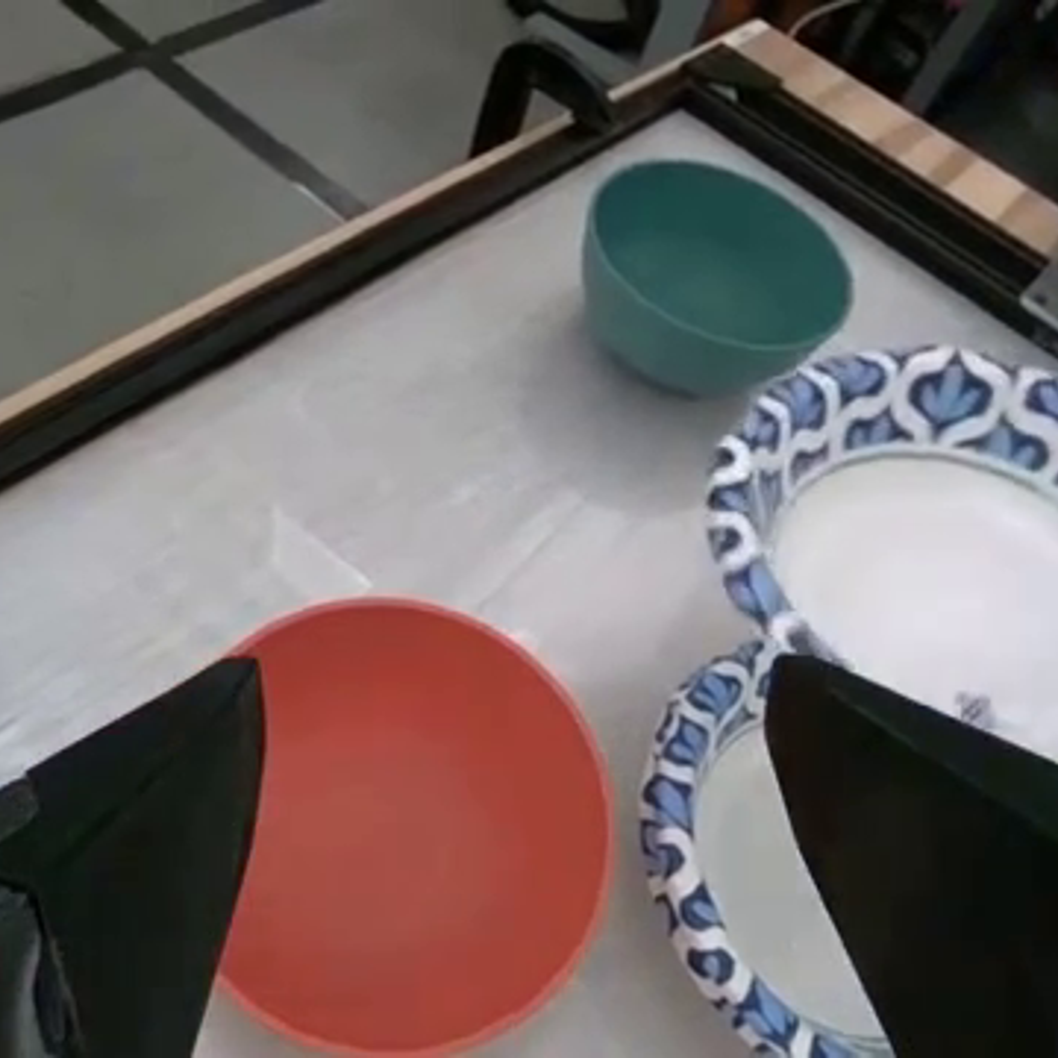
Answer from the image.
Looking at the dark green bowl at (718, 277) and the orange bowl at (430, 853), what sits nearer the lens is the orange bowl.
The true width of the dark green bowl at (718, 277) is 152mm.
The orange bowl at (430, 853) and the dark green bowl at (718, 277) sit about 411mm from each other.
